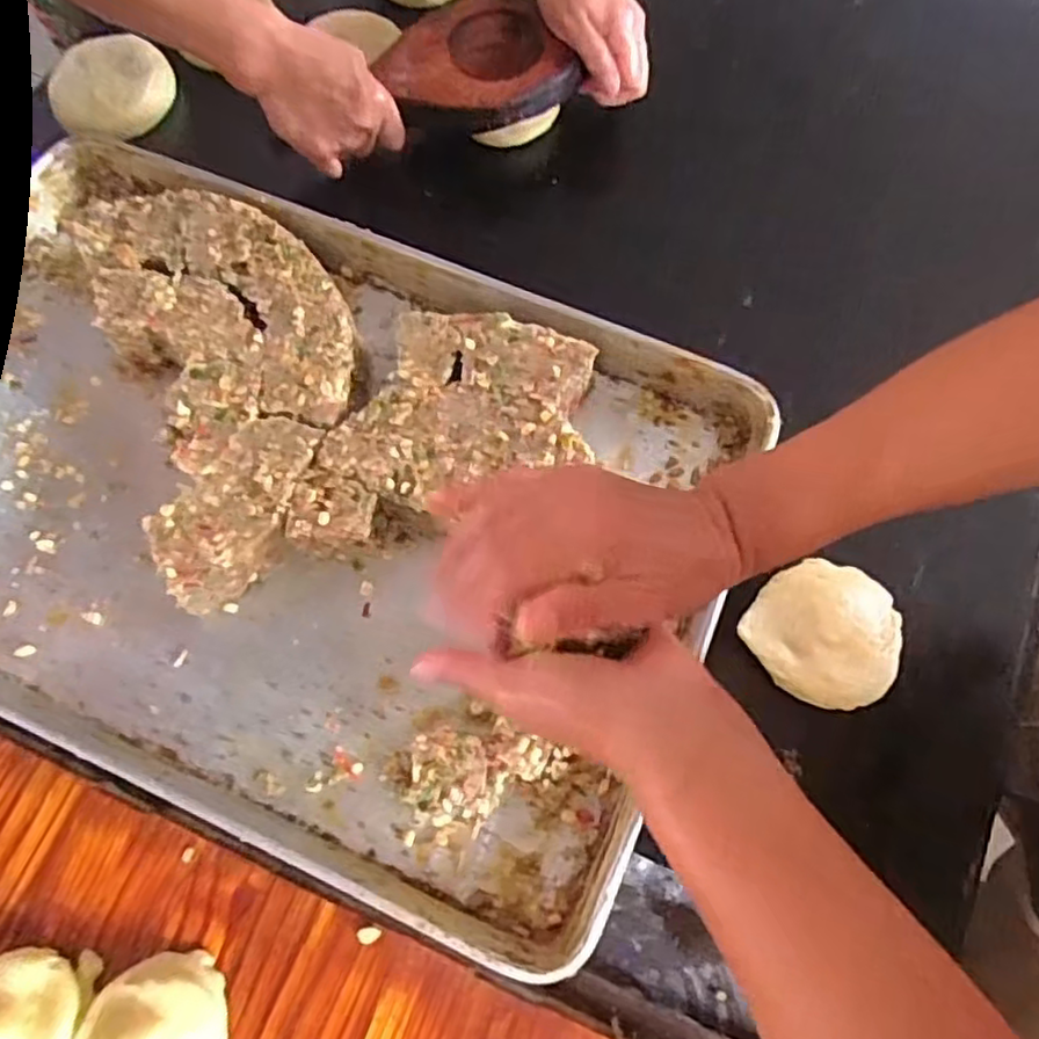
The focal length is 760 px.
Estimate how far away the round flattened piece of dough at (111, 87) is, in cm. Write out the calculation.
Edges: (47, 87), (177, 87)
Real size ≈ 11.2 cm
Apparent size = 177 − 47 = 130 px
Distance from the camera = focal length × real size ÷ apparent size = 760 × 11.2 ÷ 130 = 65.5 cm
